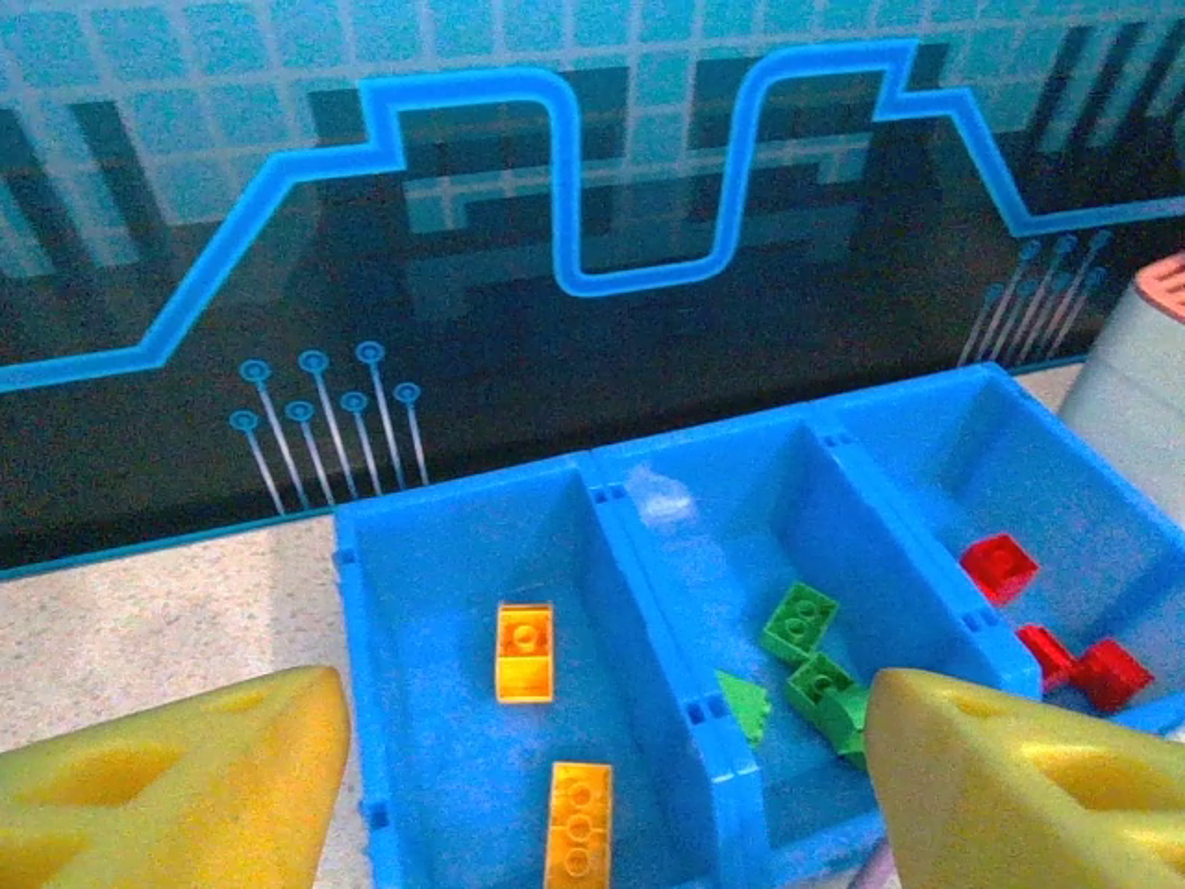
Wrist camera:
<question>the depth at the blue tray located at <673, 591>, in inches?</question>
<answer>about 14.6in</answer>
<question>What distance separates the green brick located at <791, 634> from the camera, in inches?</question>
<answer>about 17.8in</answer>
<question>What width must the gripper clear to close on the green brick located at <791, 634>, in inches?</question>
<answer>about 1.3in</answer>
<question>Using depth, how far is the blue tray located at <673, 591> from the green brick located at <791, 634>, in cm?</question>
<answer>about 12.5cm</answer>
